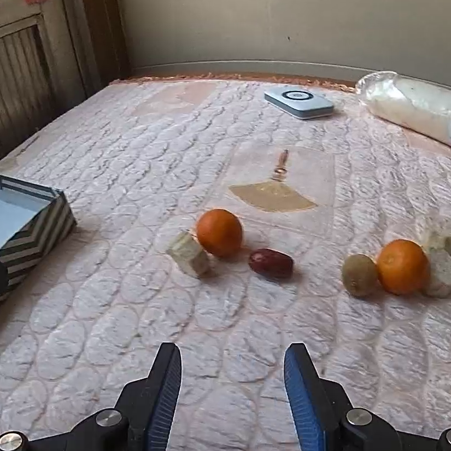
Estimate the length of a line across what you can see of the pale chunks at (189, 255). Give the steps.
True size ~ 3.1 cm
Endpoints: (175, 238), (205, 275)
Size in pixels = sqrt((205 - 175)**2 + (275 - 238)**2) = 48 px
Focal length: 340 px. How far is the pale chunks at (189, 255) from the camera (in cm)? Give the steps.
Depth = focal length * true size / size in pixels = 340 * 3.1 / 48 = 22.0 cm
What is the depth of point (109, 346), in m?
0.19
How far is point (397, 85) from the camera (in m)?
0.32
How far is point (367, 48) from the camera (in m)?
0.56
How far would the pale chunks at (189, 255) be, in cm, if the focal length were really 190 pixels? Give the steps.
Depth = focal length * true size / size in pixels = 190 * 3.1 / 48 = 12.3 cm
